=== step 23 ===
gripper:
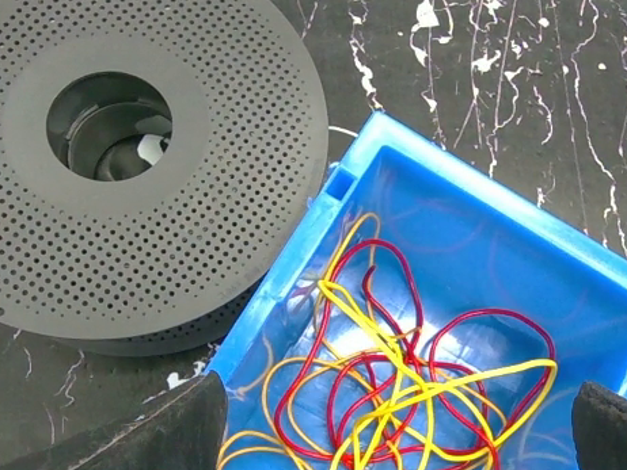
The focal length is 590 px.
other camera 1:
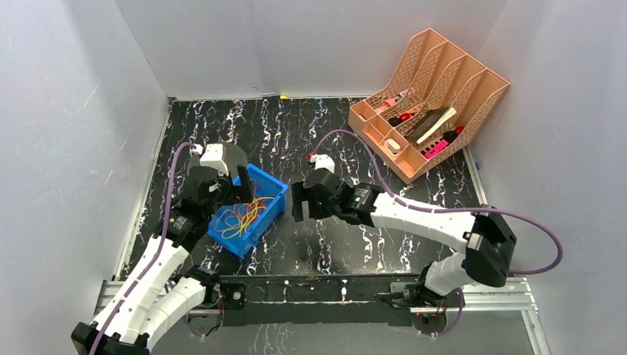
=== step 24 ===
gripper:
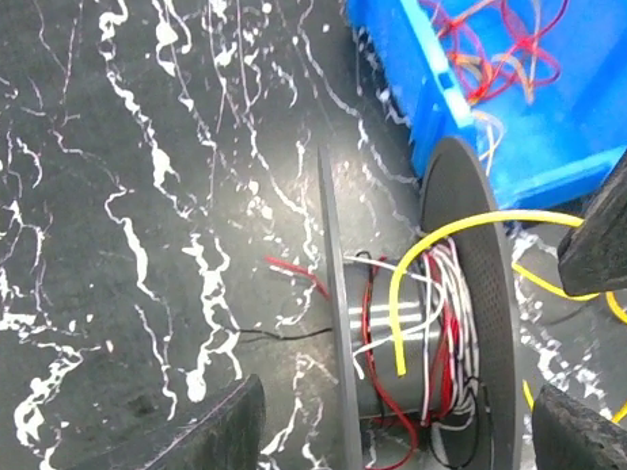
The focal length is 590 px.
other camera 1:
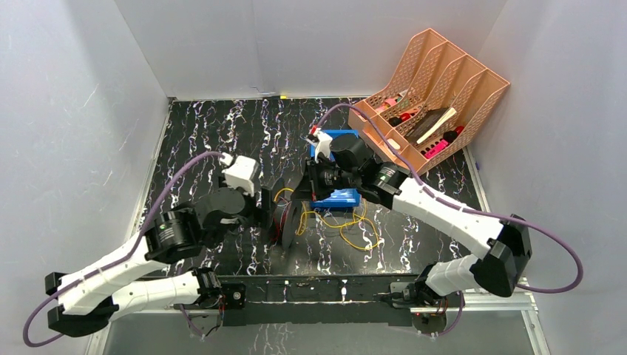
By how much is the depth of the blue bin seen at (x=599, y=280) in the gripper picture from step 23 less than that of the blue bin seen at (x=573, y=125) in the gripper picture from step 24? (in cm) 21.5 centimeters
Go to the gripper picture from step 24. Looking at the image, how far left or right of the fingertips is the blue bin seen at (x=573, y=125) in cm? 13.6 centimeters to the right
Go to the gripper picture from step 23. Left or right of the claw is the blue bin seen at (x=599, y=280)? Right
